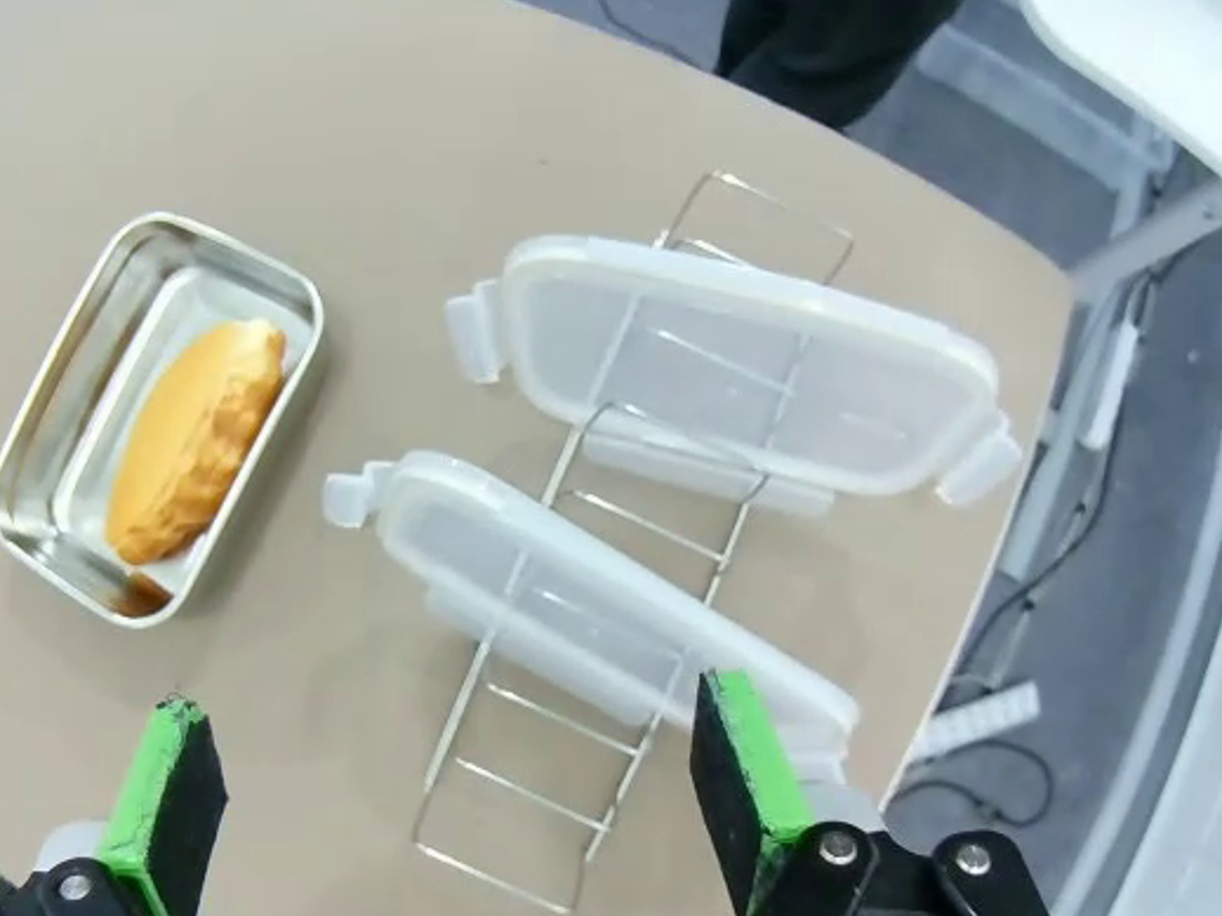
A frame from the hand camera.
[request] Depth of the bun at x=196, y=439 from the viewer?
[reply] 400 millimeters
